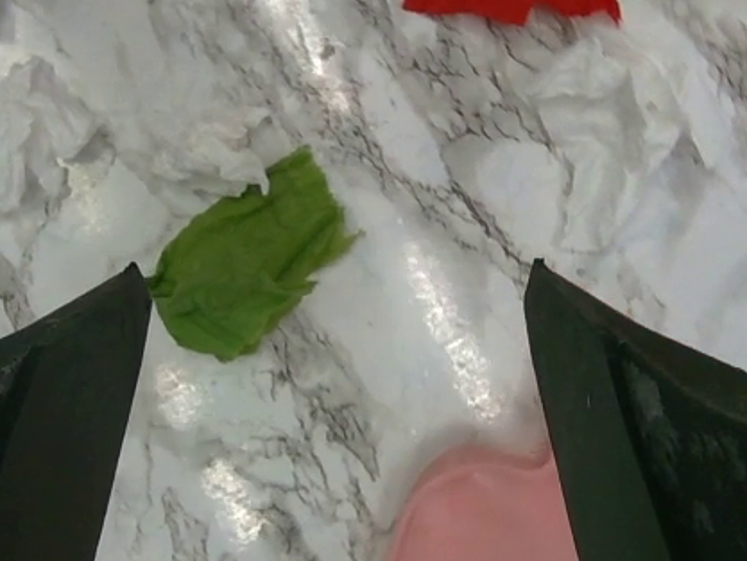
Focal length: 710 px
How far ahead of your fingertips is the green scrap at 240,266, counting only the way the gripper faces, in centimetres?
11 cm
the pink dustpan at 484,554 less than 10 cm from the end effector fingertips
no
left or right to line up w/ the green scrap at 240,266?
left
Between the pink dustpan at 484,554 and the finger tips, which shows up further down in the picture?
the pink dustpan at 484,554
